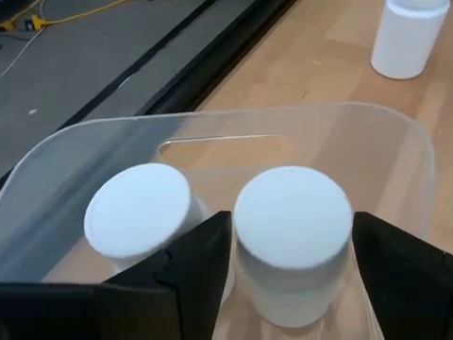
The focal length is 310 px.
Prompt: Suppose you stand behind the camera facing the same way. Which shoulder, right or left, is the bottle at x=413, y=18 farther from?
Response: Left.

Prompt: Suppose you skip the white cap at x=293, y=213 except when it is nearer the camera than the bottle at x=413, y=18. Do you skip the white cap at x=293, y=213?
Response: No.

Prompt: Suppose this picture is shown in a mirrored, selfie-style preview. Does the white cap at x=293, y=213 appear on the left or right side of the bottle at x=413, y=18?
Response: Right.

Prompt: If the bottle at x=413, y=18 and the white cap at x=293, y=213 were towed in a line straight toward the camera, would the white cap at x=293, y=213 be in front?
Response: Yes.

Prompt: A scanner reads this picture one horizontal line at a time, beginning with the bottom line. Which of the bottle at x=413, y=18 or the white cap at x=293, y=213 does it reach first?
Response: The white cap.

